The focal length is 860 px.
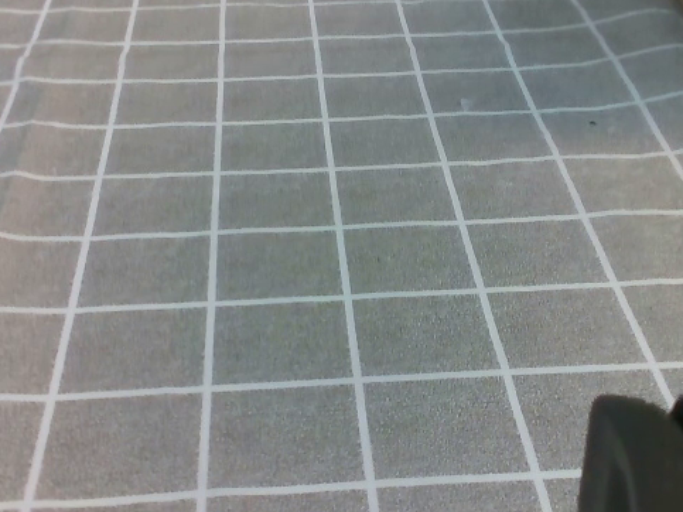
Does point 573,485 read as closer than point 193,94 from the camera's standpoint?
Yes

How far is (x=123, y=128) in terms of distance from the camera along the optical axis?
38.5 cm

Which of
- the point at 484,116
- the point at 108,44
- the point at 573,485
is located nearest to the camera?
the point at 573,485

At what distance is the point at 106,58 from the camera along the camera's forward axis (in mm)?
432

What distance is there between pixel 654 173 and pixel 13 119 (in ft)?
0.916

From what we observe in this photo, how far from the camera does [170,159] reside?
0.367 meters

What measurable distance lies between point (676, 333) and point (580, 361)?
37mm

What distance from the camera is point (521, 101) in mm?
404

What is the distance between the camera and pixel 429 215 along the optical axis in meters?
0.340

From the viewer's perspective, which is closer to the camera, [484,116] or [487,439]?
[487,439]

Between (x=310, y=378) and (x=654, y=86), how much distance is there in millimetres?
238

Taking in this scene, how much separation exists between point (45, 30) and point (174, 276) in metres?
0.211

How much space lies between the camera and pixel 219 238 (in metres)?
0.328

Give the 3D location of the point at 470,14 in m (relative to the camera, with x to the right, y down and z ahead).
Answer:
(0.069, -0.130, 0.470)

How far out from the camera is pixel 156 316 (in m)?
0.296

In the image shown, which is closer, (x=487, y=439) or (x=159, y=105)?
(x=487, y=439)

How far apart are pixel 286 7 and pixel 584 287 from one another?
0.828 ft

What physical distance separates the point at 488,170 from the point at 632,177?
5.9cm

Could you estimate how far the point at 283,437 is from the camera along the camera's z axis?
0.257 m

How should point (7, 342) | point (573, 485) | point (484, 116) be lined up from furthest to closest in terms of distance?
point (484, 116) → point (7, 342) → point (573, 485)

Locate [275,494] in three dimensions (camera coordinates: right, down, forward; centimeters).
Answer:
(-1.9, 6.8, 24.2)

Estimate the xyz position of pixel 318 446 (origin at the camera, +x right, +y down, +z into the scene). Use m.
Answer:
(-0.007, 0.057, 0.255)

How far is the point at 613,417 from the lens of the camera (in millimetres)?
103
